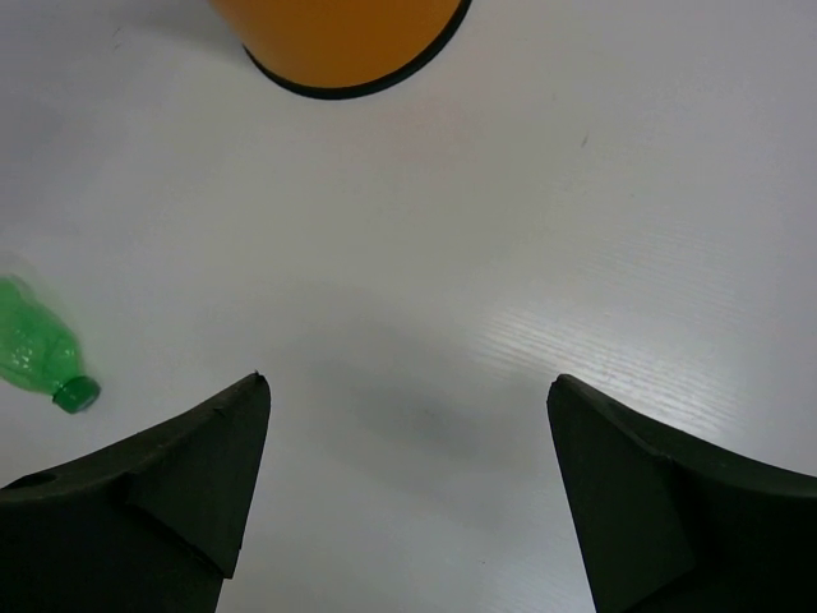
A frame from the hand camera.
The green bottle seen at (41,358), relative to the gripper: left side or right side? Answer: left
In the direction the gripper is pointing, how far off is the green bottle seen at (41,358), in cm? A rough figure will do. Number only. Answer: 18
